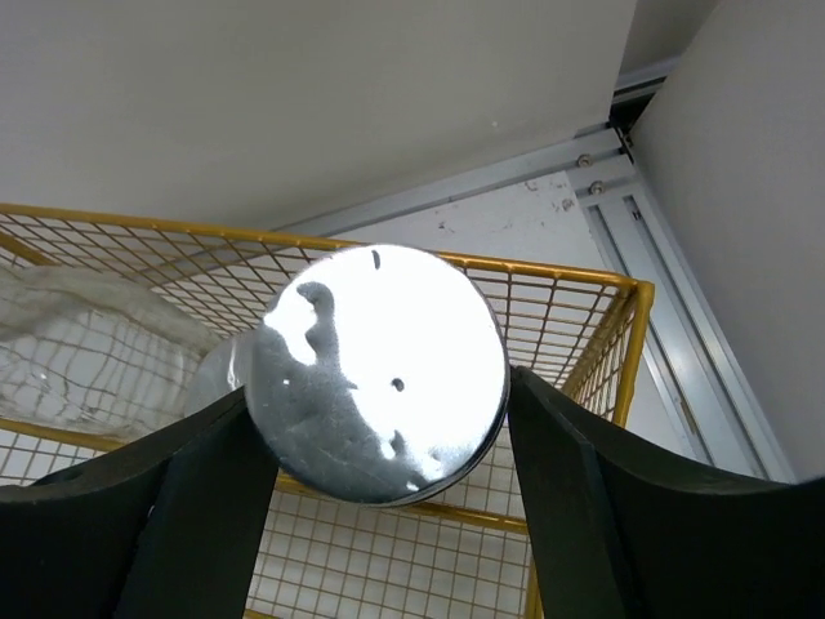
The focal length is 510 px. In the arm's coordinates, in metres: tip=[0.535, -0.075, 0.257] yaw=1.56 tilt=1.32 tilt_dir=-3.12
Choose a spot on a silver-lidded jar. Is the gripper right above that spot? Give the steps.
Silver-lidded jar: pixel (379, 377)
Going straight down, the gripper lands at: (397, 379)
Gap right in the picture ≈ 0.003 m
Gap up in the picture ≈ -0.012 m
Picture right, in the arm's axes = (cos(yaw), sin(yaw)) = (cos(1.56), sin(1.56)) = (0.011, 1.000)
Picture up, in the arm's axes = (-sin(yaw), cos(yaw)) = (-1.000, 0.011)
Move = gap right × picture right + gap up × picture up = 0.003 × (0.011, 1.000) + (-0.012) × (-1.000, 0.011) = (0.012, 0.003) m
Target = tip + move = (0.535, -0.075) + (0.012, 0.003) = (0.547, -0.072) m
Distance to move = √(0.012² + 0.003²) = 0.012 m
Lined up (within 0.02 m)? 0.012 < 0.02, so yes
